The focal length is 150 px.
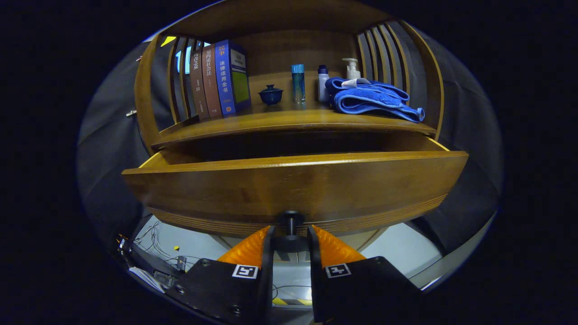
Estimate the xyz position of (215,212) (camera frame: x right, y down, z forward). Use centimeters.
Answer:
(-8.4, 5.4, 13.9)

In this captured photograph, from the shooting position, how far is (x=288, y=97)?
45.1 cm

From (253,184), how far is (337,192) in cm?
7.0

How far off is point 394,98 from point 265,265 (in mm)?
307

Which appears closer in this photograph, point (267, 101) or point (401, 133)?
point (401, 133)

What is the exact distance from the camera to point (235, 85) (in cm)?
31.7

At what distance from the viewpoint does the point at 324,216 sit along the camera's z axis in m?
0.14

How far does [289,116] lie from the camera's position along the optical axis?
218 millimetres

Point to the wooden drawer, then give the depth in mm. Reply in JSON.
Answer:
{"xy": [294, 185], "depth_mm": 116}

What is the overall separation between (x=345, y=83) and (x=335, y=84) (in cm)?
2.2

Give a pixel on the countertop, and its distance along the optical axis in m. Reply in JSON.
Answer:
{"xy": [289, 121], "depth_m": 0.189}

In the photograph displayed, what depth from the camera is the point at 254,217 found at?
14.0 cm

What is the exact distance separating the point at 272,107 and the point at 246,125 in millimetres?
177

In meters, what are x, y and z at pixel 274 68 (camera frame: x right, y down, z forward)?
(-0.058, -0.387, 0.386)

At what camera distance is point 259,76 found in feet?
1.32

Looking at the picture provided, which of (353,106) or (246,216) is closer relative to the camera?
(246,216)

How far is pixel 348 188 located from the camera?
4.61 inches

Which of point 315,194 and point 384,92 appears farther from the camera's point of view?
point 384,92

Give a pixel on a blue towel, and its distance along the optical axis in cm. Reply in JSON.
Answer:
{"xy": [372, 99], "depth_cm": 19.0}

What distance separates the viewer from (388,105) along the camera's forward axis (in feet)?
0.60
